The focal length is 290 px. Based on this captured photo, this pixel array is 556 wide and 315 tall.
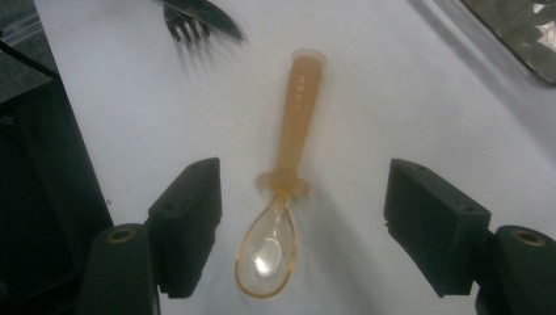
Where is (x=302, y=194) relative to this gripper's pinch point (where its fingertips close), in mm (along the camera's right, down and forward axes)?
(4, 13, 37)

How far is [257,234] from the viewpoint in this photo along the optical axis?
148mm

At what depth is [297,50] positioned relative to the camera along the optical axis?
179 mm

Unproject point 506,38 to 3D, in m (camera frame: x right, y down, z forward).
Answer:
(0.131, -0.068, 0.162)

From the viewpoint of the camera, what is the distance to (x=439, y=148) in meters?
0.154

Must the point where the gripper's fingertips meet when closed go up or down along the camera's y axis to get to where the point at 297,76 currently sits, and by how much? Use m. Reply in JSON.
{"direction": "up", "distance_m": 0.051}

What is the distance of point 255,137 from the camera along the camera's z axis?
16.4cm

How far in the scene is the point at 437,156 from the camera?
0.152 m

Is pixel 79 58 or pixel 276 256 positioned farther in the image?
pixel 79 58

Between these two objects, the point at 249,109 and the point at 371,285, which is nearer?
the point at 371,285

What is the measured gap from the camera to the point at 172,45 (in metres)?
0.188

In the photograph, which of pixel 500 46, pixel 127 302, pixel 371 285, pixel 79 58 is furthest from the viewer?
pixel 79 58

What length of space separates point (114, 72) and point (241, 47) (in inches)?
3.35

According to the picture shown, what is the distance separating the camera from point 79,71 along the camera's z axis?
18.8 centimetres

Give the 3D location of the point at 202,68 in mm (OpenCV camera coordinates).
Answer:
(-48, -56, 180)

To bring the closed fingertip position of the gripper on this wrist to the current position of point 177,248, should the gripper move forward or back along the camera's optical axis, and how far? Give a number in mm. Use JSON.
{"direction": "back", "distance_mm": 45}

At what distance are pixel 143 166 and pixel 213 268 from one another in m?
0.071

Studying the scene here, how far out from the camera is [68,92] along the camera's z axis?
18.4 centimetres

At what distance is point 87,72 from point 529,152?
0.267 metres

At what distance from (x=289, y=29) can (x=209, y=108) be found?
73 millimetres

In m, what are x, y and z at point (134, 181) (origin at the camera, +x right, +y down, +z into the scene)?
(-0.082, 0.014, 0.162)

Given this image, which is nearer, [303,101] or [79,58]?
[303,101]

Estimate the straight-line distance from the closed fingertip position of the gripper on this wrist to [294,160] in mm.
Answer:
38

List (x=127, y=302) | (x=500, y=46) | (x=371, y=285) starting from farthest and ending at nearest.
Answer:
1. (x=500, y=46)
2. (x=371, y=285)
3. (x=127, y=302)

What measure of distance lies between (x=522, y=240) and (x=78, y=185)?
0.255 metres

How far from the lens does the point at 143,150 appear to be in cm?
16.8

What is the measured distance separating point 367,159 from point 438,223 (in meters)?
0.087
